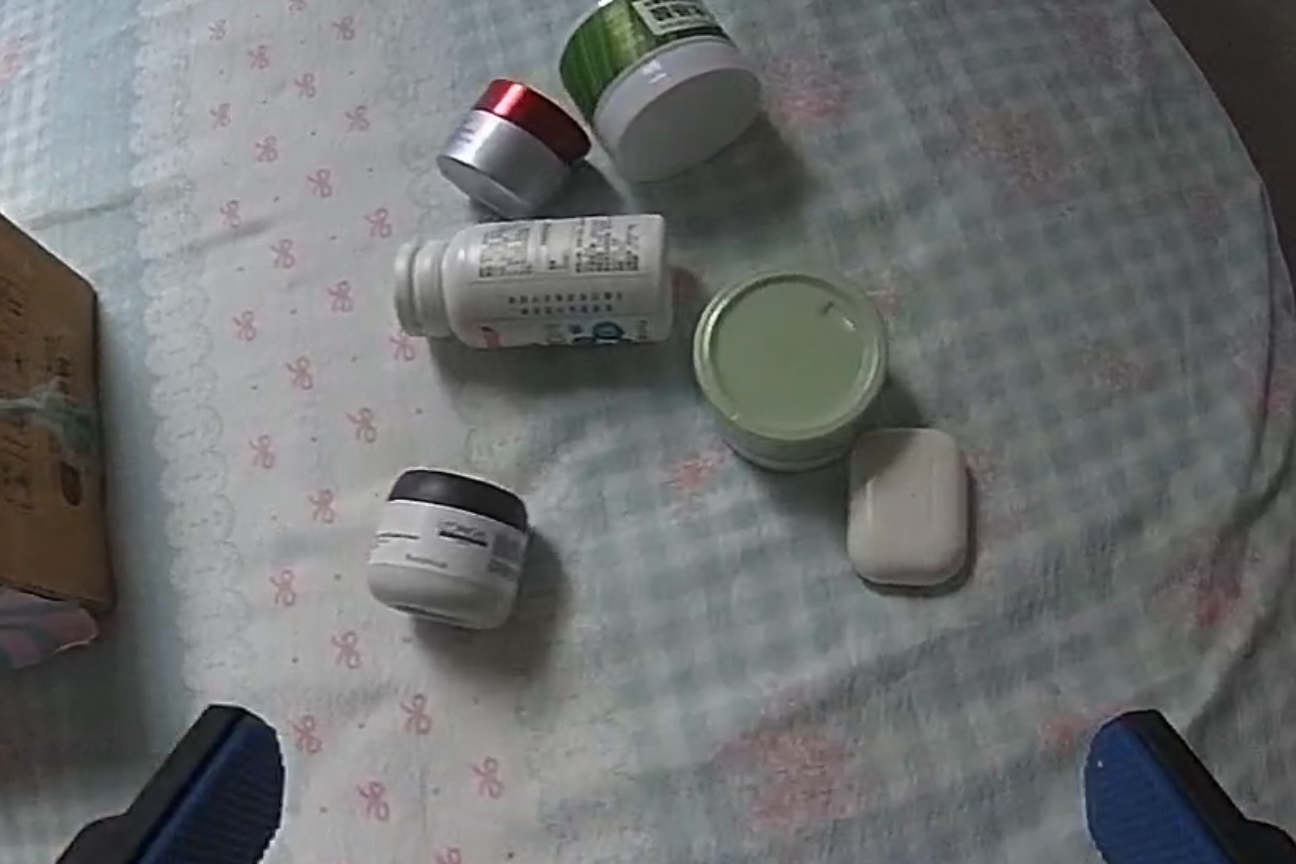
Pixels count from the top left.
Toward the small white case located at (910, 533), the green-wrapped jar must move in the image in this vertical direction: down.
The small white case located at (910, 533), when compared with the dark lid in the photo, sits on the right.
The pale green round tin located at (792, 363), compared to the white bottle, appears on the right side in the image.
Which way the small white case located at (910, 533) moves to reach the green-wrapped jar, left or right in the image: left.
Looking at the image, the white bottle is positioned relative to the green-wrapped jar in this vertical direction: down.
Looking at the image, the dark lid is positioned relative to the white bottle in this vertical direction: down.
